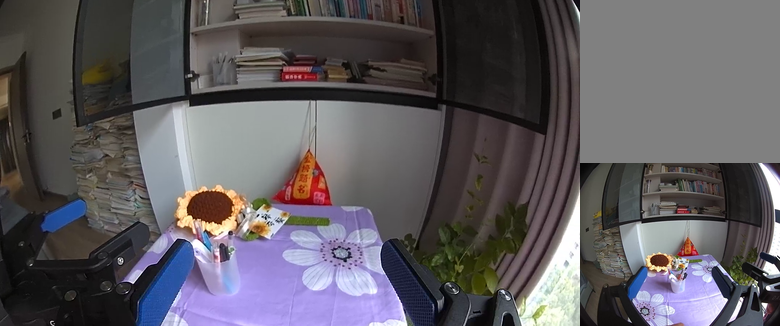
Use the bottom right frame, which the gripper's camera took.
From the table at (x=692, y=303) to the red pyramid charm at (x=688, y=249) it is 52.0 cm.
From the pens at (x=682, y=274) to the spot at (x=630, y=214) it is 73.5 cm.
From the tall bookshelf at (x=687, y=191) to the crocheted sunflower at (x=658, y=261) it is 76.0 cm.
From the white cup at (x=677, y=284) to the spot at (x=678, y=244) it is 58.2 cm.
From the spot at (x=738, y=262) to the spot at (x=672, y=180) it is 123.3 cm.
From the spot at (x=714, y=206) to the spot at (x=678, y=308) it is 112.6 cm.
